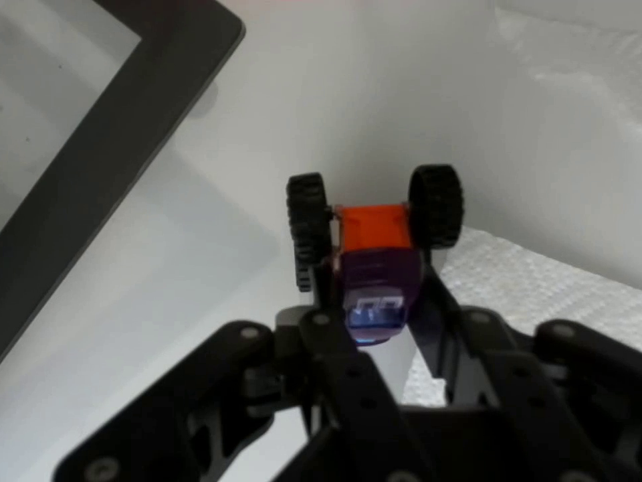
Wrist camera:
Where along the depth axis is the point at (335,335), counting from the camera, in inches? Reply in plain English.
The point at (335,335) sits 4.8 inches from the camera.

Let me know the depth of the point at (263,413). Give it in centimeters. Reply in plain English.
From where the picture was taken, the point at (263,413) is about 12.0 centimeters away.

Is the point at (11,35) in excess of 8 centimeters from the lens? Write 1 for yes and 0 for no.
1

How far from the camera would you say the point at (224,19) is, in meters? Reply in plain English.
The z-distance from the camera to the point at (224,19) is 0.161 meters.

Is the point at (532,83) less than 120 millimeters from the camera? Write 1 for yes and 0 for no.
0

